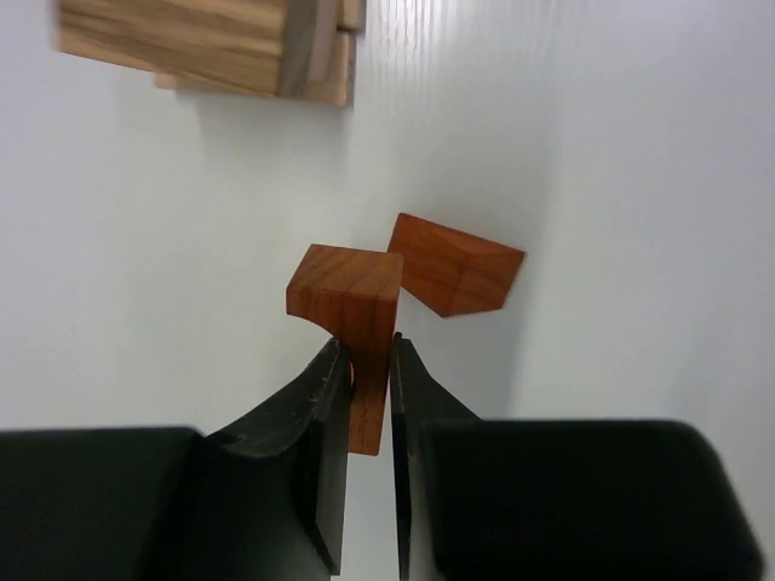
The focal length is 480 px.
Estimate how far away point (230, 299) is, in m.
0.231
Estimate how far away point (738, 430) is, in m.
0.233
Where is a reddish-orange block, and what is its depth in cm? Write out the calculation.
Position in the image: (461, 272)
Edge pixels: (436, 313), (462, 232)
Apparent size = √((462 − 436)² + (313 − 232)²) = 85 px
True size ≈ 3.6 cm
Distance from the camera = focal length × true size / apparent size = 480 × 3.6 / 85 = 20.3 cm
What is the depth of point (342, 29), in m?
0.171
